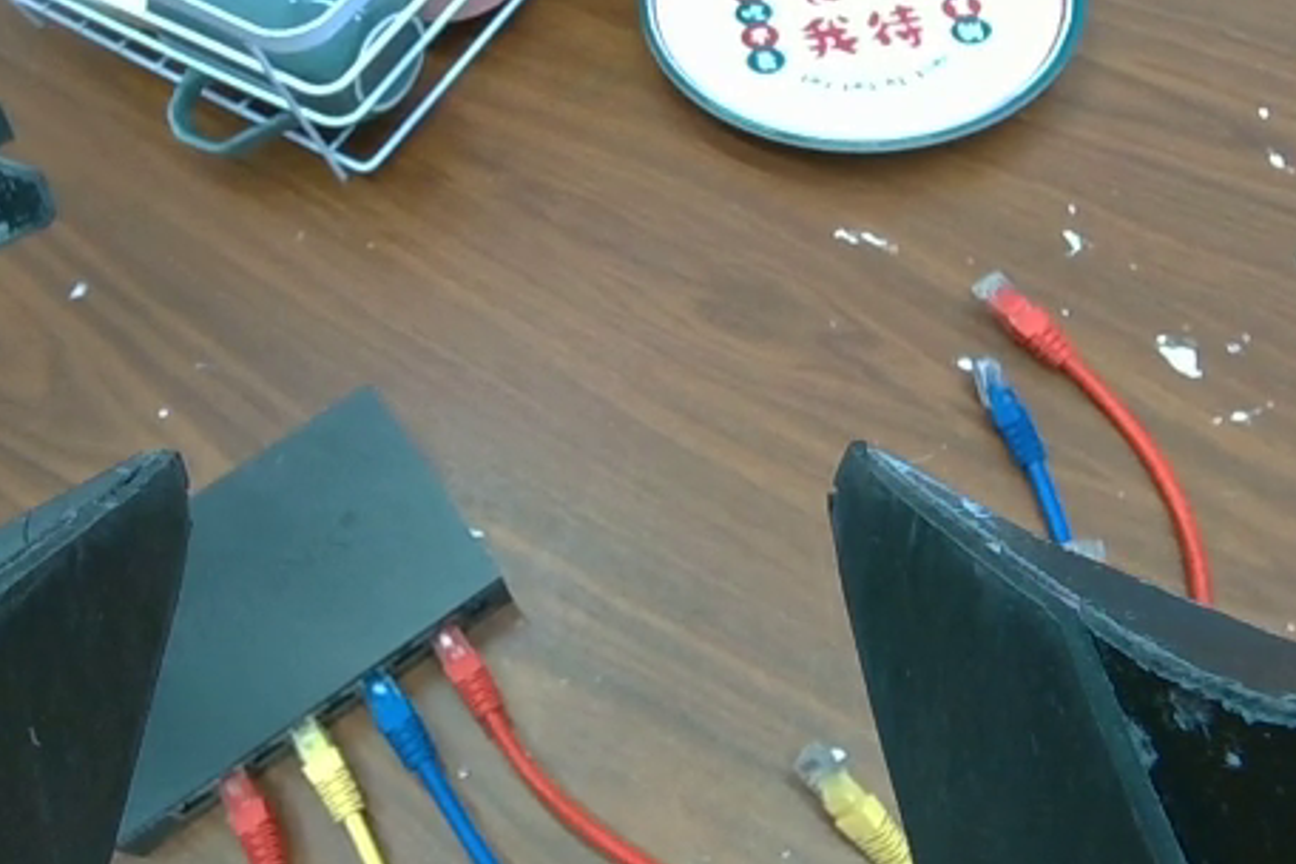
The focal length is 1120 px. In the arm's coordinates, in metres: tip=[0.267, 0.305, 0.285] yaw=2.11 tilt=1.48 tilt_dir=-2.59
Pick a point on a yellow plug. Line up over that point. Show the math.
Yellow plug: at (854, 808)
Where the gripper would land: (647, 850)
Error right in the picture: about 0.066 m
Error up in the picture: about 0.008 m
Picture right, in the arm's axes = (cos(yaw), sin(yaw)) = (cos(2.11), sin(2.11)) = (-0.513, 0.858)
Picture up, in the arm's axes = (-sin(yaw), cos(yaw)) = (-0.858, -0.513)
Move = error right * picture right + error up * picture up = 0.066 * (-0.513, 0.858) + 0.008 * (-0.858, -0.513) = (-0.041, 0.053) m
New position = tip + move = (0.267, 0.305) + (-0.041, 0.053) = (0.226, 0.358) m
Length of the move = sqrt((-0.041)^2 + 0.053^2) = 0.067 m
Already lined up (within 0.02 m)? 0.067 >= 0.02, so no
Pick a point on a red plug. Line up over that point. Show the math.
Red plug: at (464, 666)
Where the gripper would land: (647, 850)
Error right in the picture: about -0.058 m
Error up in the picture: about 0.058 m
Picture right, in the arm's axes = (cos(yaw), sin(yaw)) = (cos(2.11), sin(2.11)) = (-0.513, 0.858)
Picture up, in the arm's axes = (-sin(yaw), cos(yaw)) = (-0.858, -0.513)
Move = error right * picture right + error up * picture up = -0.058 * (-0.513, 0.858) + 0.058 * (-0.858, -0.513) = (-0.020, -0.080) m
New position = tip + move = (0.267, 0.305) + (-0.020, -0.080) = (0.247, 0.225) m
Length of the move = sqrt((-0.020)^2 + (-0.080)^2) = 0.082 m
Already lined up (within 0.02 m)? 0.082 >= 0.02, so no
